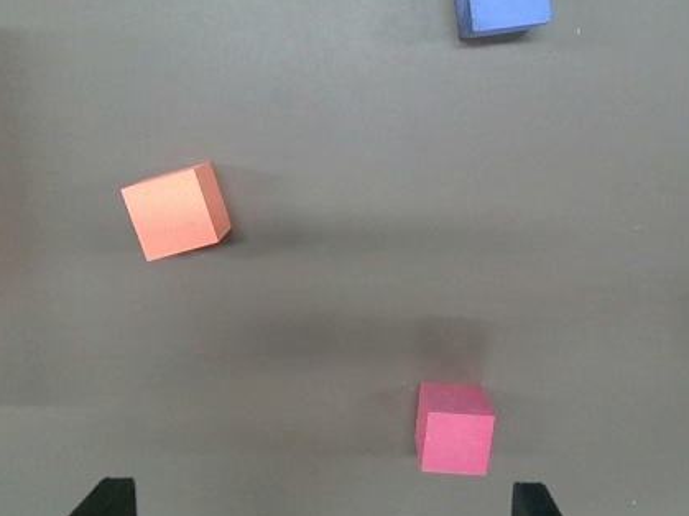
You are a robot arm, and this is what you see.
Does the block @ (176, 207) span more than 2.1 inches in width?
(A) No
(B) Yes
(B) Yes
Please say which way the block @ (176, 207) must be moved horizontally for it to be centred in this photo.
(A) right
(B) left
(A) right
